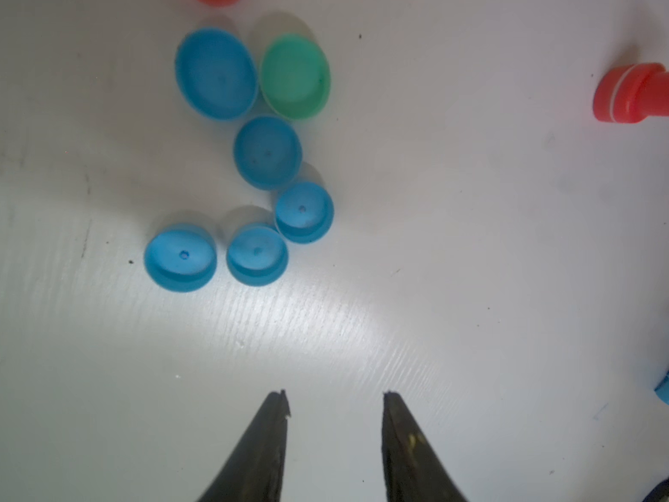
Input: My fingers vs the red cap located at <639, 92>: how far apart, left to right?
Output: My estimate is 15.1 centimetres to the right.
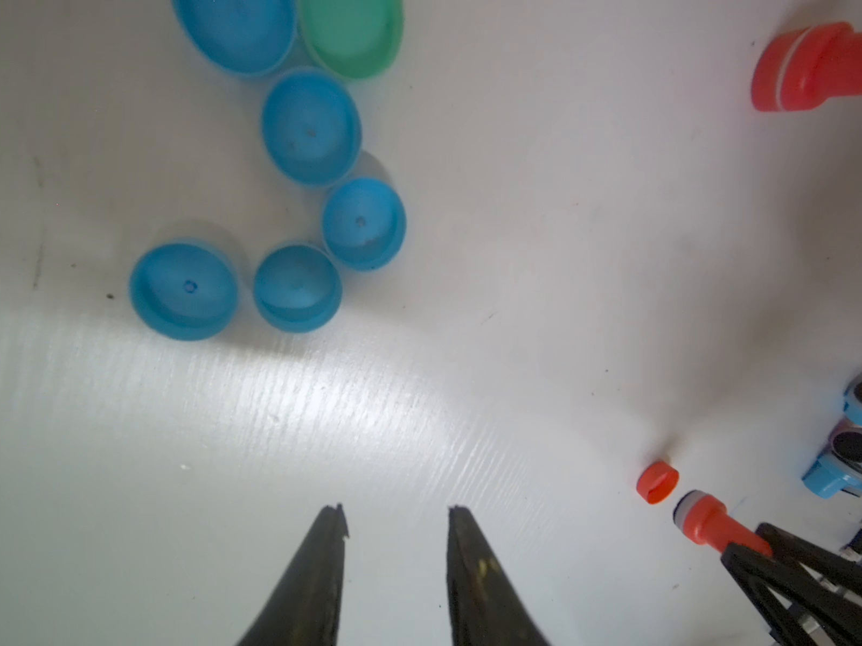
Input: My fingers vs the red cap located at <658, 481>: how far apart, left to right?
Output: My estimate is 16.2 centimetres to the right.
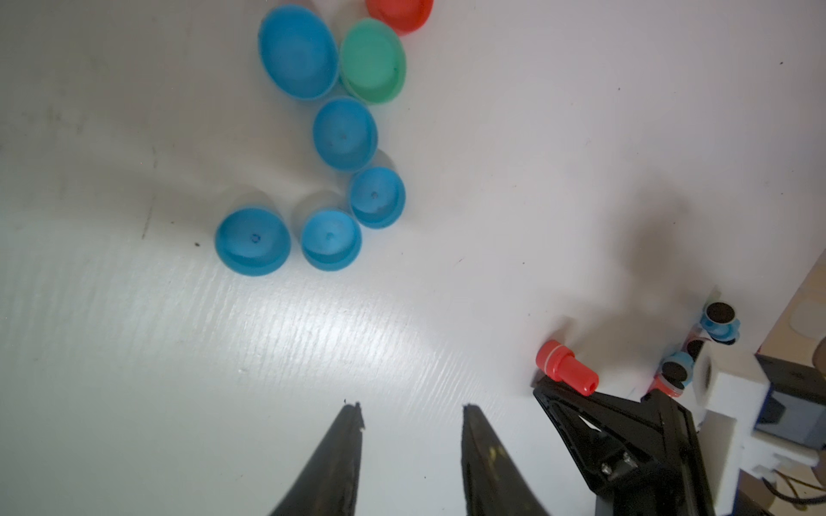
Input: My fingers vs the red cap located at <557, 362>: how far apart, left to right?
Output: My estimate is 11.5 centimetres to the right.
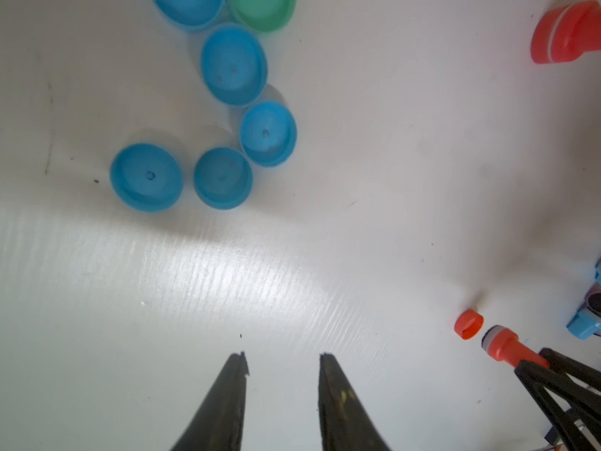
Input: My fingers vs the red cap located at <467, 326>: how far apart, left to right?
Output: My estimate is 16.7 centimetres to the right.
